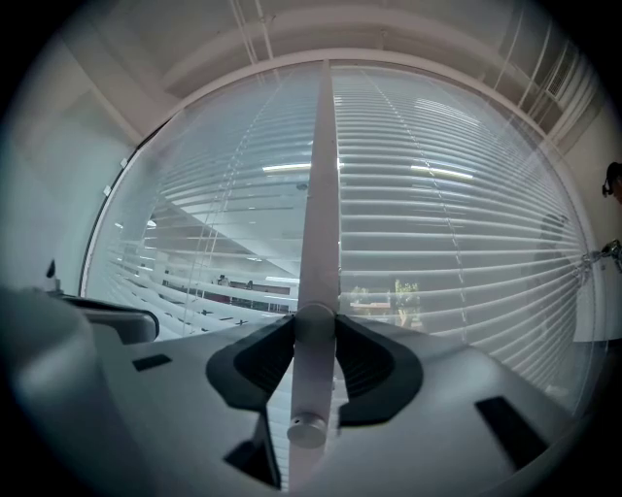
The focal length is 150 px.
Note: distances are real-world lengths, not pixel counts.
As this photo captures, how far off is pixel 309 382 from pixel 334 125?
0.307m

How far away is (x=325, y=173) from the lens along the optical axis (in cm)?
15.0

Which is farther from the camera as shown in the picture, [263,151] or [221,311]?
[263,151]

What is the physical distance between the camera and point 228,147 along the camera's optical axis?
0.253 metres

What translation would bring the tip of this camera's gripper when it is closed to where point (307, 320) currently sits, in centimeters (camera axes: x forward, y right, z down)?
(0.5, 0.4, 0.8)

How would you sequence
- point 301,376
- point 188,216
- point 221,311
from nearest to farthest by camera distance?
1. point 301,376
2. point 221,311
3. point 188,216

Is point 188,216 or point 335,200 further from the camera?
point 188,216

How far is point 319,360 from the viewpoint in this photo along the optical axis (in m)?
0.106

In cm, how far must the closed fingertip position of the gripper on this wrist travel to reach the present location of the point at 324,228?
7.6

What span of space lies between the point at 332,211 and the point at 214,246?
172 millimetres

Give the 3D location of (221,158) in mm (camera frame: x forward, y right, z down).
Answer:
(245, -184, -178)

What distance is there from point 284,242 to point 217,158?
25.3cm

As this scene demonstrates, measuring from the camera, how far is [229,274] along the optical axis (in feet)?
0.560

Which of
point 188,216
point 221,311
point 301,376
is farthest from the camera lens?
point 188,216

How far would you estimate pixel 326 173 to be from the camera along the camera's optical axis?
150 millimetres

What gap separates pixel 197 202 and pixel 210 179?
5.2 cm

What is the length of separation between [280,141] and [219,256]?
22.1 cm

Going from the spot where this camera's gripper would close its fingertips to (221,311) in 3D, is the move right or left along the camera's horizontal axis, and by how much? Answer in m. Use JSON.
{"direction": "left", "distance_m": 0.102}

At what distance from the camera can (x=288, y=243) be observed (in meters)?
0.171

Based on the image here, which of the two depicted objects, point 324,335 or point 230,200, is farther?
point 230,200

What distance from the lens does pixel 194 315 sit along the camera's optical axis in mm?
153

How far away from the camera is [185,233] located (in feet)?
0.672

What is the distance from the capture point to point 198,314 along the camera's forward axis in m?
0.153

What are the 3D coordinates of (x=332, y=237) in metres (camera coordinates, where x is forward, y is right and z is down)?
(0.129, 0.019, -0.008)

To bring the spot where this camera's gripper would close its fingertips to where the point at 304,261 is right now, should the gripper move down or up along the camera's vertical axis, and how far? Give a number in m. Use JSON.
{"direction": "up", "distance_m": 0.040}

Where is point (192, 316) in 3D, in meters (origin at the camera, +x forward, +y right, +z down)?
(0.153, -0.158, 0.094)

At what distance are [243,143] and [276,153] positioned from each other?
0.101 metres
